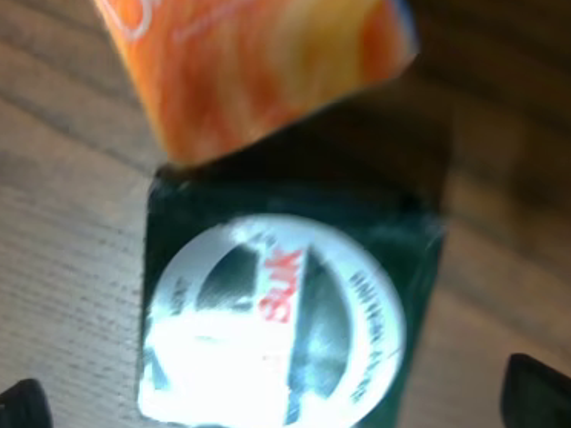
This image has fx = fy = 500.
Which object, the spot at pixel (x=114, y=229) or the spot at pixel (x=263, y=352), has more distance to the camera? the spot at pixel (x=114, y=229)
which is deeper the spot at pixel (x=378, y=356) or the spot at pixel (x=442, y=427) the spot at pixel (x=442, y=427)
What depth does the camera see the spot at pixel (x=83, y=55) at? 0.122 metres
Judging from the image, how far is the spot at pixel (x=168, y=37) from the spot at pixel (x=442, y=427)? 0.124 metres
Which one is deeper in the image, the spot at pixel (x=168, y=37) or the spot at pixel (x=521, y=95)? the spot at pixel (x=521, y=95)
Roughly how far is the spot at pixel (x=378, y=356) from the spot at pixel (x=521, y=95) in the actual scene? 0.067 metres
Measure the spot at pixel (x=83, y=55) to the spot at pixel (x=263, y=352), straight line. 0.084 metres
